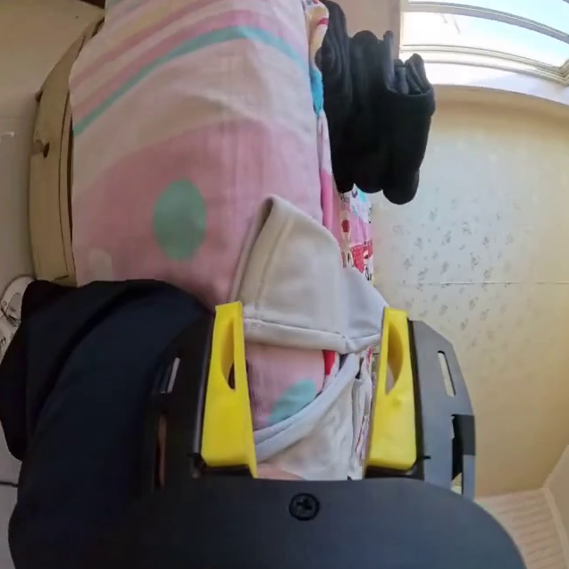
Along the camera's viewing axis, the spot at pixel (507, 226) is 1.50 meters out.
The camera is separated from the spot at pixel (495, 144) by 1.36 meters.
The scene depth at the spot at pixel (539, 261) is 1.42 meters.
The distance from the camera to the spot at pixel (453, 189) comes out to 1.62 meters.
